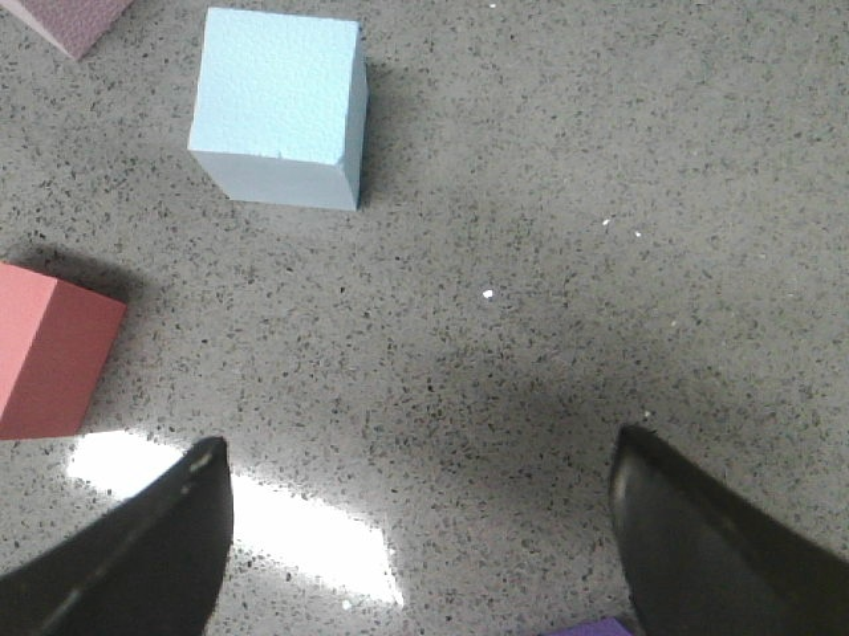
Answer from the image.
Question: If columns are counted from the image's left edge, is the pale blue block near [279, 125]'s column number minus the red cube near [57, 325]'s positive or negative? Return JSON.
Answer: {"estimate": "positive"}

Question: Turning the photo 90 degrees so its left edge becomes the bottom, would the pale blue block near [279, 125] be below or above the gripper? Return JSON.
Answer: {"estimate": "below"}

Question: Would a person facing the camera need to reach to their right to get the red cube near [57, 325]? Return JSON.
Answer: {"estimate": "yes"}

